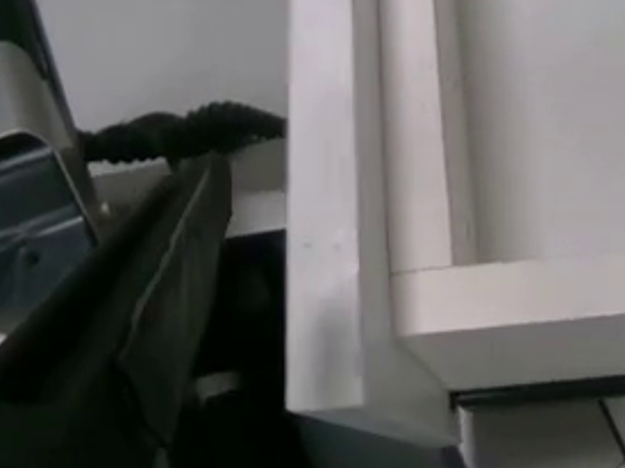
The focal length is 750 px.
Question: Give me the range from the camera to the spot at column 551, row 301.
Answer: The spot at column 551, row 301 sits about 206mm away.

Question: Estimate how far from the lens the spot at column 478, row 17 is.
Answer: Close to 384mm.

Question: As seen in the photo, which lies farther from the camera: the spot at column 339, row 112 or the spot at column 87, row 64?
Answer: The spot at column 87, row 64 is the more distant one.

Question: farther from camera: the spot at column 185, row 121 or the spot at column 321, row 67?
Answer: That would be the spot at column 185, row 121.

